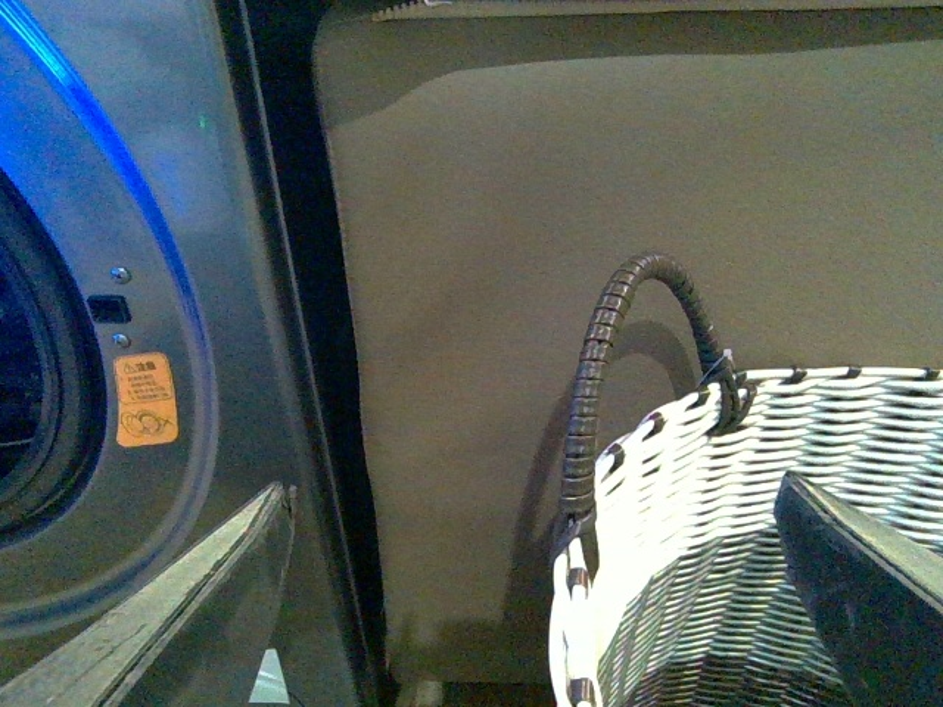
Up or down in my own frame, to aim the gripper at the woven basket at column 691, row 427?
down
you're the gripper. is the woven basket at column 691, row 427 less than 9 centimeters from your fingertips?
no
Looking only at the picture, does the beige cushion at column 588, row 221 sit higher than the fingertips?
yes
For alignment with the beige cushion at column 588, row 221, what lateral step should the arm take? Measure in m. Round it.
right by 0.05 meters
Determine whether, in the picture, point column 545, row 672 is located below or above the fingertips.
below
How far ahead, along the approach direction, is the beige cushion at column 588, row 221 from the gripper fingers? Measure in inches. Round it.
8 inches
